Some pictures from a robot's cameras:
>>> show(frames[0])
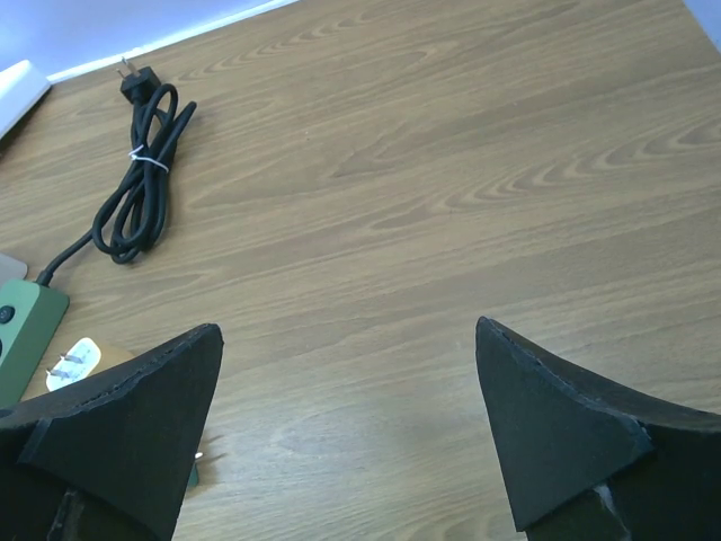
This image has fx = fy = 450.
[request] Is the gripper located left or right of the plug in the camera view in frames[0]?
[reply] right
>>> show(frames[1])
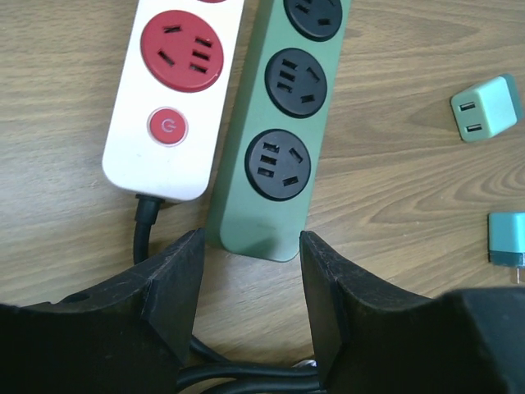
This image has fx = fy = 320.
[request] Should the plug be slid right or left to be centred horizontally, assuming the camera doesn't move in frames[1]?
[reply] left
